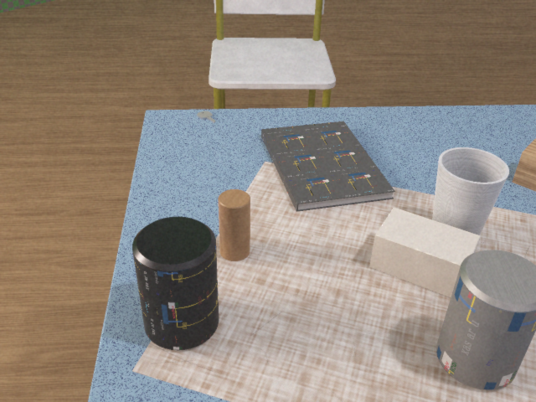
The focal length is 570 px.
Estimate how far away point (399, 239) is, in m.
0.613
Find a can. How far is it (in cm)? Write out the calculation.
Pixel: (489, 320)
Endpoints: (471, 386), (511, 253)
Apparent size = sqrt((511 - 471)^2 + (386 - 253)^2) = 139 px
True size: about 12.5 cm
Depth = focal length * true size / apparent size = 570 * 12.5 / 139 = 51.3 cm
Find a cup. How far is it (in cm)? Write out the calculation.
Pixel: (464, 195)
Endpoints: (453, 226), (479, 149)
Apparent size = sqrt((479 - 453)^2 + (226 - 149)^2) = 81 px
True size: about 9.4 cm
Depth = focal length * true size / apparent size = 570 * 9.4 / 81 = 66.1 cm
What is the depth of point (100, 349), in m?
0.544
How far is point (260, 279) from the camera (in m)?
0.626
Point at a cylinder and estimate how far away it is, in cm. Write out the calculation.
Pixel: (234, 224)
Endpoints: (234, 189), (234, 260)
Apparent size = 260 - 189 = 71 px
True size: about 8.2 cm
Depth = focal length * true size / apparent size = 570 * 8.2 / 71 = 65.8 cm
